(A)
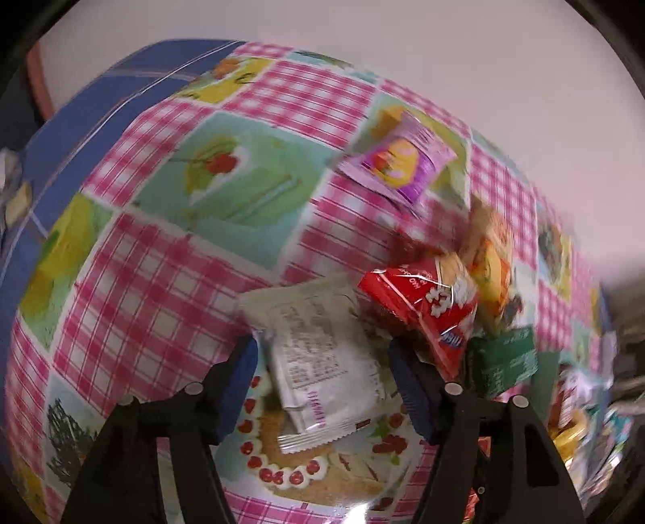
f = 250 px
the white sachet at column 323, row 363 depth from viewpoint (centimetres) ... 11.1
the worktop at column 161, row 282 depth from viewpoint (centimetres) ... 12.0
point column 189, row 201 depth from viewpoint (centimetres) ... 13.8
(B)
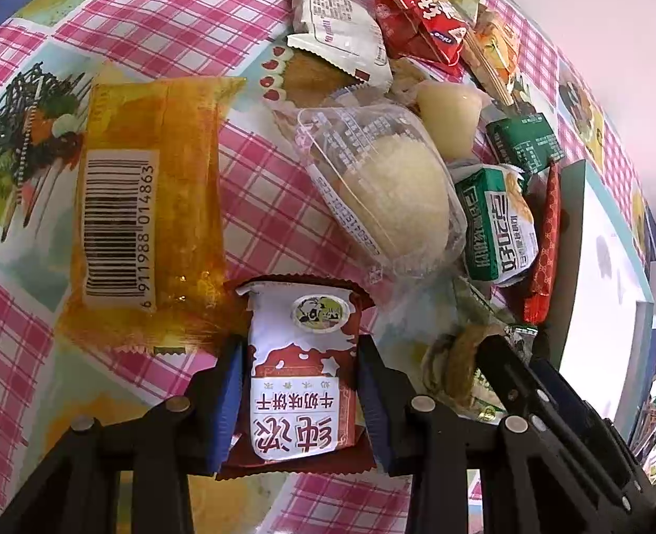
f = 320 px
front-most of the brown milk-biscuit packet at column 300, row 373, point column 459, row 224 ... brown milk-biscuit packet at column 300, row 373
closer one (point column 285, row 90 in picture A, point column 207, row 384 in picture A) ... point column 207, row 384 in picture A
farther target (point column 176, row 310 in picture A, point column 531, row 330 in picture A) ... point column 531, row 330 in picture A
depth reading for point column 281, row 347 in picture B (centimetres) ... 10.5
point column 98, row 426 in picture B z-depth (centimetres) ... 6.0
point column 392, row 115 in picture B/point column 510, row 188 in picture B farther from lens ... point column 510, row 188 in picture B
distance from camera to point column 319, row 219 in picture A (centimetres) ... 15.5
